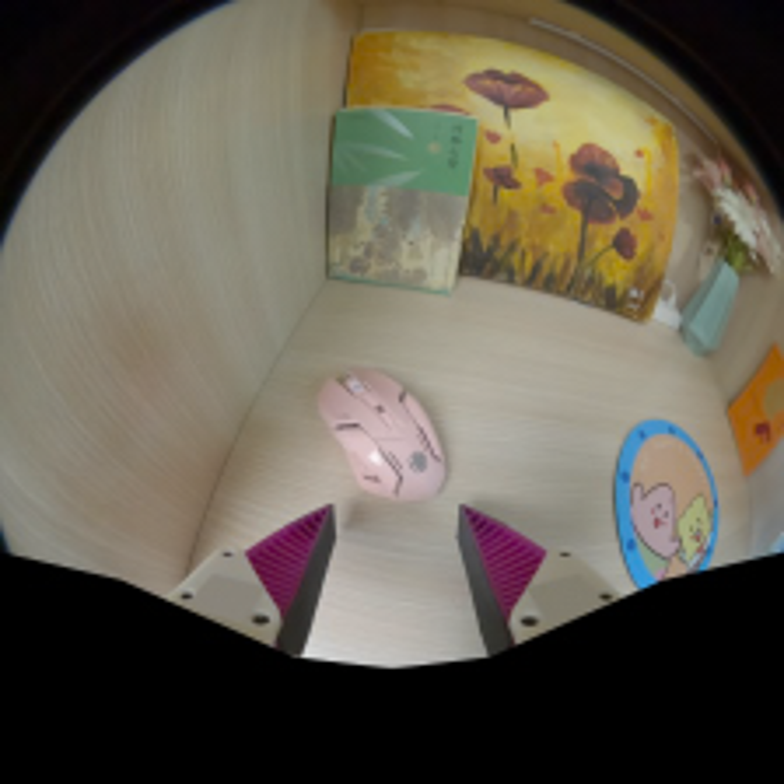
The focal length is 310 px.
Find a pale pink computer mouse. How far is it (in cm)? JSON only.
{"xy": [393, 449], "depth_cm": 19.5}
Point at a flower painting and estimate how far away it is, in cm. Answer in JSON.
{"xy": [575, 190], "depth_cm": 27.4}
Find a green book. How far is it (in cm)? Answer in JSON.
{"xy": [400, 176], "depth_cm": 28.7}
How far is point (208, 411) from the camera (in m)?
0.195
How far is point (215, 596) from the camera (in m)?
0.065
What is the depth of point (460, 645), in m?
0.141
